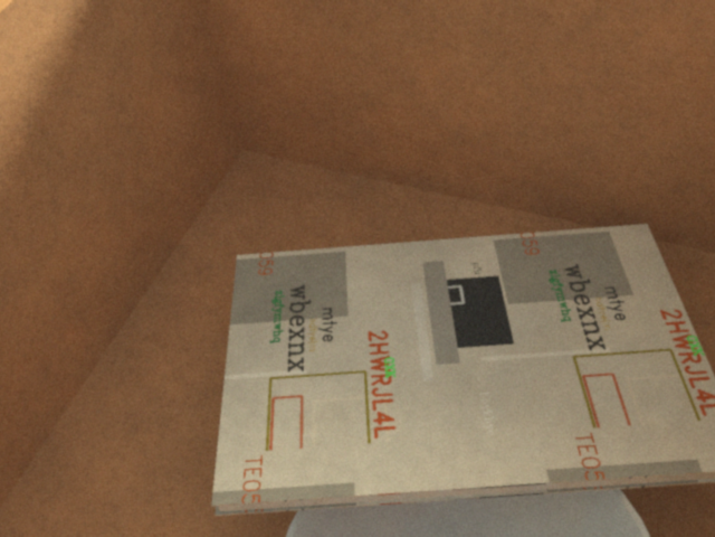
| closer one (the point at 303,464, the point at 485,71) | the point at 303,464 |
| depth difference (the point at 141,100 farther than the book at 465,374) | 70 mm |
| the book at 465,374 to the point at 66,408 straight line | 244 mm |
